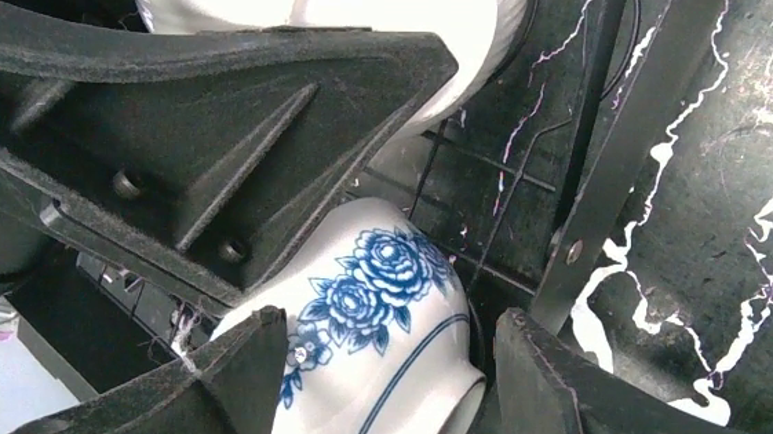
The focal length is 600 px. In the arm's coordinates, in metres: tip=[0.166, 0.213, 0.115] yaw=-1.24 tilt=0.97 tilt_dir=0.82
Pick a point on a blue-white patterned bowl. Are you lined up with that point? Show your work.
Blue-white patterned bowl: at (382, 380)
Going straight down, the gripper lands at: (395, 317)
Gap right in the picture: about 0.000 m
Gap up in the picture: about -0.015 m
Picture right, in the arm's axes = (cos(yaw), sin(yaw)) = (cos(-1.24), sin(-1.24)) = (0.325, -0.946)
Picture up, in the arm's axes = (-sin(yaw), cos(yaw)) = (0.946, 0.325)
Move = gap right * picture right + gap up * picture up = 0.000 * (0.325, -0.946) + (-0.015) * (0.946, 0.325) = (-0.014, -0.005) m
Target = tip + move = (0.166, 0.213) + (-0.014, -0.005) = (0.152, 0.208) m
Length of the move = sqrt((-0.014)^2 + (-0.005)^2) = 0.015 m
Lined up (within 0.02 m)? 0.015 < 0.02, so yes
